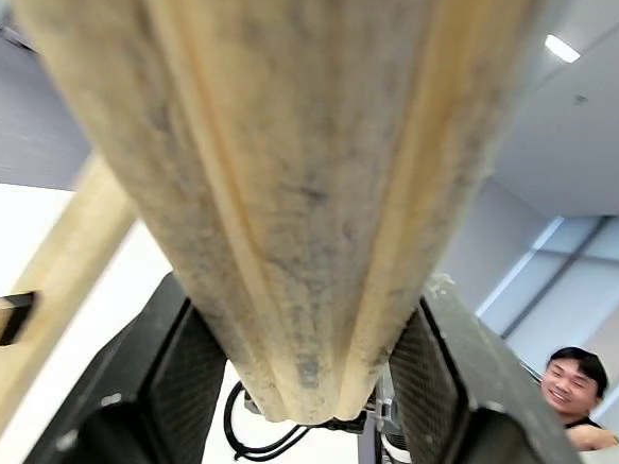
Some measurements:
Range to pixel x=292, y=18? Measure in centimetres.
2.9 cm.

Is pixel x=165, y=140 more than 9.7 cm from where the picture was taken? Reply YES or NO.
NO.

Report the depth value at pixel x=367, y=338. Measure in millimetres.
68 mm.

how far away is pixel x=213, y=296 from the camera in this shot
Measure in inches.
2.3 in.

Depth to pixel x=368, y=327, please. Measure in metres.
0.065 m.

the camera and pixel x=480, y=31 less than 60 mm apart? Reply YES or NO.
YES.

